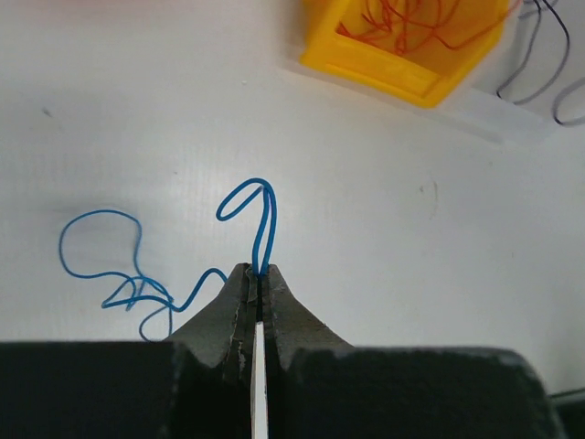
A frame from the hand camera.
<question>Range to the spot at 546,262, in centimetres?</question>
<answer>roughly 44.6 cm</answer>
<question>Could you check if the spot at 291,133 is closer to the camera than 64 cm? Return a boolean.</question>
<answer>true</answer>
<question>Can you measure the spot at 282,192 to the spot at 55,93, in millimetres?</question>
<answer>roughly 175 mm</answer>
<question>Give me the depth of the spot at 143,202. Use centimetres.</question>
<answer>roughly 27.6 cm</answer>
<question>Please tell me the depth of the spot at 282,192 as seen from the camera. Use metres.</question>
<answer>roughly 0.318 m</answer>
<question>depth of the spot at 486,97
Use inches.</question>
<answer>roughly 12.8 in</answer>
